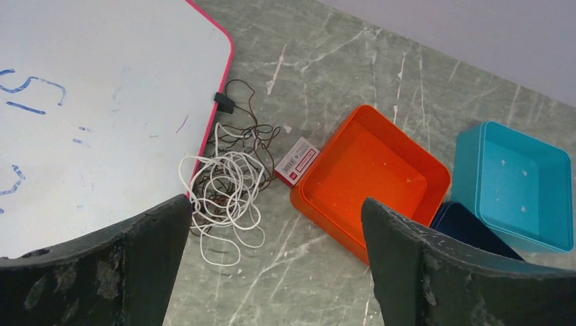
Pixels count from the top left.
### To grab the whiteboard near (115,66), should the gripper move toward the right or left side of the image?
Left.

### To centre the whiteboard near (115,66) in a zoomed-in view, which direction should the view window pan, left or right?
Left.

